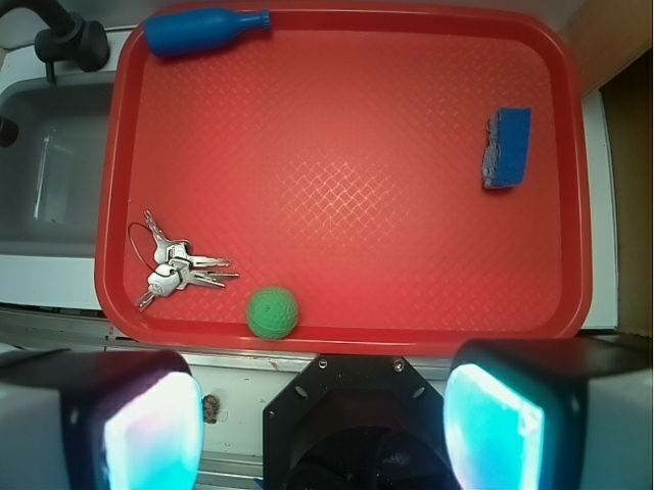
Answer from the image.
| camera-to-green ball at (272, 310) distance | 0.260 m |
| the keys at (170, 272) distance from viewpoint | 0.285 m |
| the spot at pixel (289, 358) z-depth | 0.284 m |
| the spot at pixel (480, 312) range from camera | 0.284 m |
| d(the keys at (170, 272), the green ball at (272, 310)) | 0.098 m |
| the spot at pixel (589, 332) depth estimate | 0.282 m |
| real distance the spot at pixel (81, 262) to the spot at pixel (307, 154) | 0.228 m |
